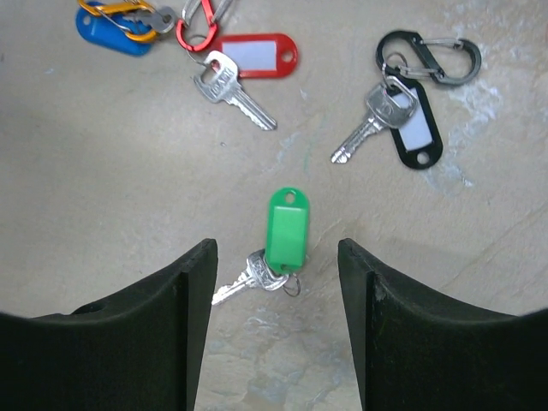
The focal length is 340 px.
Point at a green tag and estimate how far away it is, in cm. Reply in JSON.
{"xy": [288, 207], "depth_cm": 18.9}
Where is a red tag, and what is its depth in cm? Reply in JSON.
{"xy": [269, 55], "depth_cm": 18.0}
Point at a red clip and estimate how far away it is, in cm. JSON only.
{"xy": [197, 47], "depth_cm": 18.2}
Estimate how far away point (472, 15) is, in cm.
16.7
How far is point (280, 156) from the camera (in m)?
0.189
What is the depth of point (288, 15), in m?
0.179
